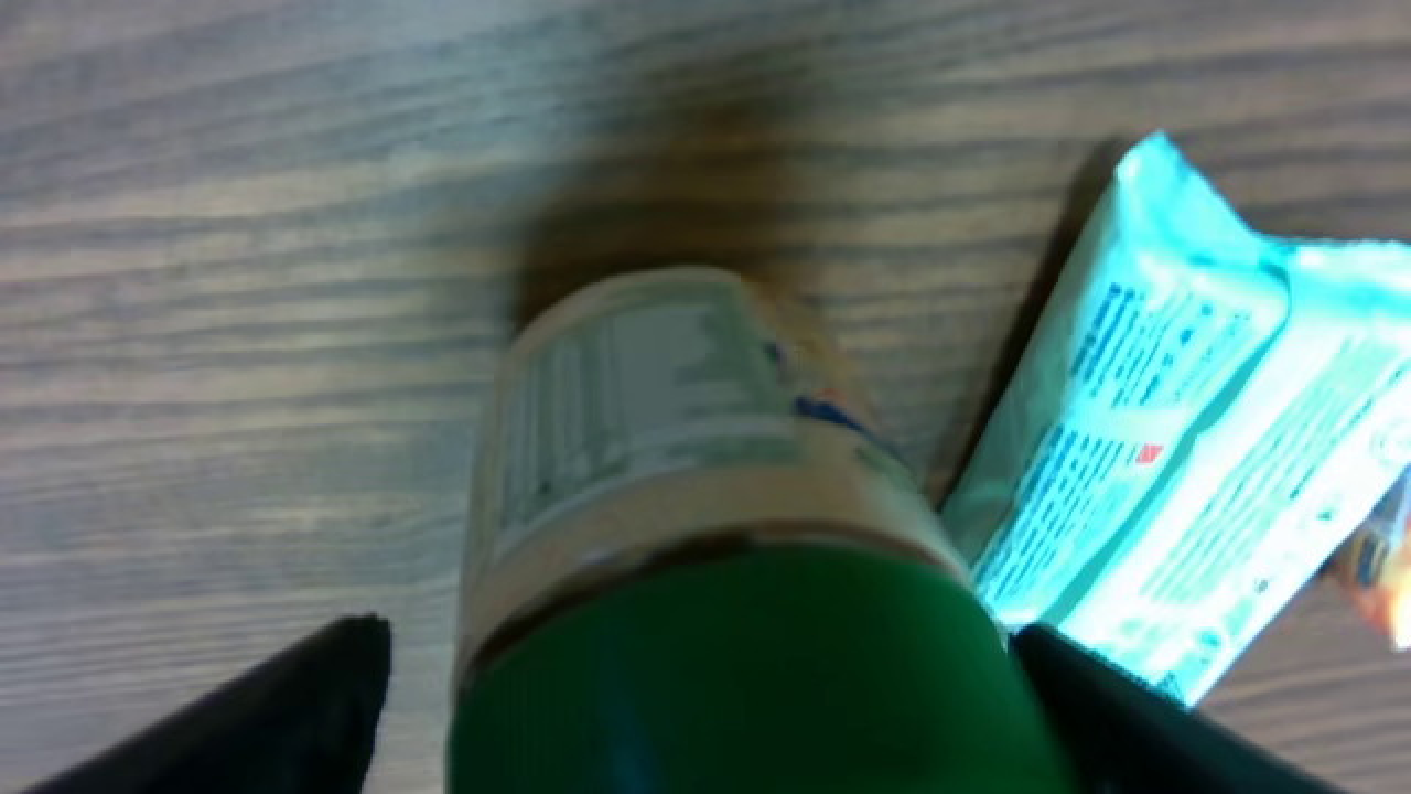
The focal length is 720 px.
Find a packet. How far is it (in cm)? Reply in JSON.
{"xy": [1193, 451], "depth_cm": 12.7}
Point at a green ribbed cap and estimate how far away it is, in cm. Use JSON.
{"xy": [790, 669], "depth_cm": 6.3}
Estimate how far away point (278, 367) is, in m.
0.138
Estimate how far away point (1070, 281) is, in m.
0.126
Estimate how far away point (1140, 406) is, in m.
0.124
